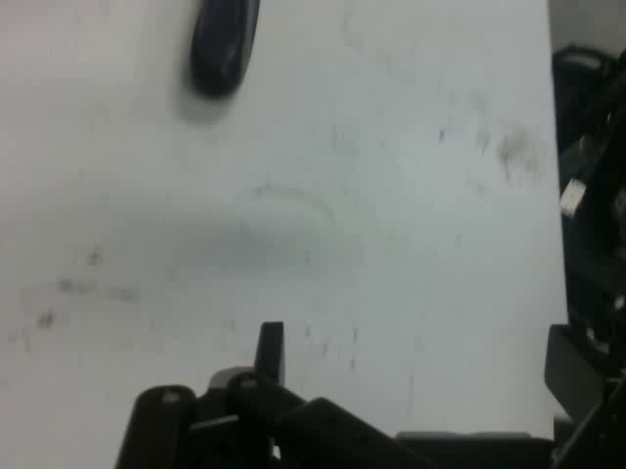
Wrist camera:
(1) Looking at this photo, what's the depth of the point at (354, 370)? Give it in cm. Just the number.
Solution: 37
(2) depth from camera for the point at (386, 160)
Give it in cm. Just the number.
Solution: 41
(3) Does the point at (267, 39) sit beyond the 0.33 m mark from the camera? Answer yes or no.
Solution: yes
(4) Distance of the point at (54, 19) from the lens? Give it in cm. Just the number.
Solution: 41
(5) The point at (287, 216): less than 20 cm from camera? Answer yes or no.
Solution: no
